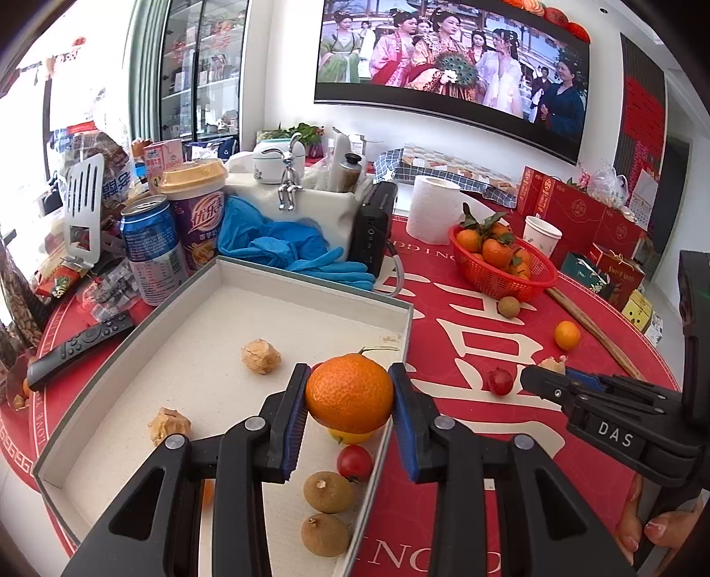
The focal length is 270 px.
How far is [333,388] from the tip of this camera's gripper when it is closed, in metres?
0.036

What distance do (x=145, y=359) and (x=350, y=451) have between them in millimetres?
188

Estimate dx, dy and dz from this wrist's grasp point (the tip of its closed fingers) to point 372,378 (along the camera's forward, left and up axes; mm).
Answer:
(-32, -9, 7)

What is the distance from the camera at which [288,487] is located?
137 mm

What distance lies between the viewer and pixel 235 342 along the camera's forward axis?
0.225 meters

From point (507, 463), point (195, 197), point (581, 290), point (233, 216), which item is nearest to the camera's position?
point (507, 463)

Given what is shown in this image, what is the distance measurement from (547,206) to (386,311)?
4.540 ft

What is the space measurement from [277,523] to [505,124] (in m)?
2.017

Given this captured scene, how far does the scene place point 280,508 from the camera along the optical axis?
0.125 metres

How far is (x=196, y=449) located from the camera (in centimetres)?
6.9

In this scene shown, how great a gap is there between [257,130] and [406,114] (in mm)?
1082

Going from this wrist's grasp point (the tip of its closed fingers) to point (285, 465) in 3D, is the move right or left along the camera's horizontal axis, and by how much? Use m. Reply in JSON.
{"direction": "left", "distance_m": 0.018}

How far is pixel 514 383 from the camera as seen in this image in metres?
0.214

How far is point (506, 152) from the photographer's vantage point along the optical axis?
55.56 inches

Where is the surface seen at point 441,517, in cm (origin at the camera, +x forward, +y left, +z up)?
(4.6, -2.2, -5.0)

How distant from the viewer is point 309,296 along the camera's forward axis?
0.260 meters

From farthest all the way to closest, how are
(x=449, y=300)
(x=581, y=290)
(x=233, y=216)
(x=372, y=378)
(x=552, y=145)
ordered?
(x=552, y=145) > (x=581, y=290) > (x=449, y=300) > (x=233, y=216) > (x=372, y=378)

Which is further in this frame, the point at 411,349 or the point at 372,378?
the point at 411,349

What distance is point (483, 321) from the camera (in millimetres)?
283

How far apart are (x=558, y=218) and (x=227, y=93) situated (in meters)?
2.257

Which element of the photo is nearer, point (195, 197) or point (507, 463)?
point (507, 463)

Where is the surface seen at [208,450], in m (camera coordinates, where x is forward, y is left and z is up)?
(0.069, 0.044, -0.047)

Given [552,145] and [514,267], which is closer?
[514,267]

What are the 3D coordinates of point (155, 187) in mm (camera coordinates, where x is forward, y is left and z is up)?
(261, 247, 149)

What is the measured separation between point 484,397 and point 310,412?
0.170 metres

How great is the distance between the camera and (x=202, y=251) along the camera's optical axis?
280 mm

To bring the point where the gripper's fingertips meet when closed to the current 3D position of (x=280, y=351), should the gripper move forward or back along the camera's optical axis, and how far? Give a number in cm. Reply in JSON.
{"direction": "forward", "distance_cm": 9.2}
